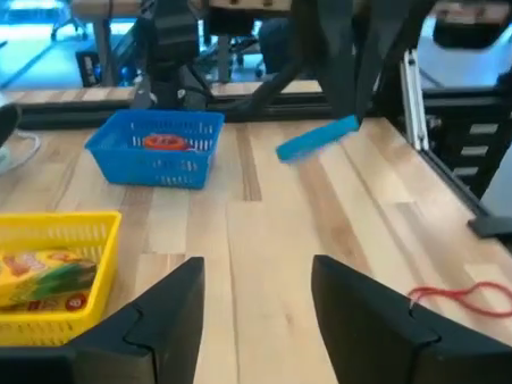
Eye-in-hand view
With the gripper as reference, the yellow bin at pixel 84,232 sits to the left.
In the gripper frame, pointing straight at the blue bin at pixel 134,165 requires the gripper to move down.
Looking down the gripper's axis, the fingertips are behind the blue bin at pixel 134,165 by 0.334 m.
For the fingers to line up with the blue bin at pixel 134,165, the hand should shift 0.125 m left.
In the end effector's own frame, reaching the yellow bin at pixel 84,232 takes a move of 0.144 m left, 0.080 m down and 0.211 m forward.
